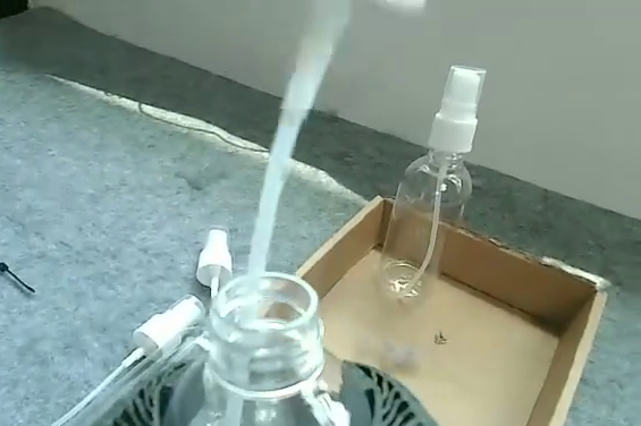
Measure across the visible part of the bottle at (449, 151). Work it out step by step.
Physical size ≈ 14.5 cm
Opposite edges: (392, 297), (481, 70)
Size in the image = sqrt((481 - 392)^2 + (297 - 70)^2) = 244 px
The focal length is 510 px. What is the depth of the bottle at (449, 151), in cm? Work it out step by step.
Depth = focal length * physical size / size in the image = 510 * 14.5 / 244 = 30.3 cm
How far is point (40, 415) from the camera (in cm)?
26.9
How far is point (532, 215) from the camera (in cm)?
41.8
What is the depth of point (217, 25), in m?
0.54
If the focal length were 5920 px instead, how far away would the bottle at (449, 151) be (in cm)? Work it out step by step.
Depth = focal length * physical size / size in the image = 5920 * 14.5 / 244 = 351.8 cm
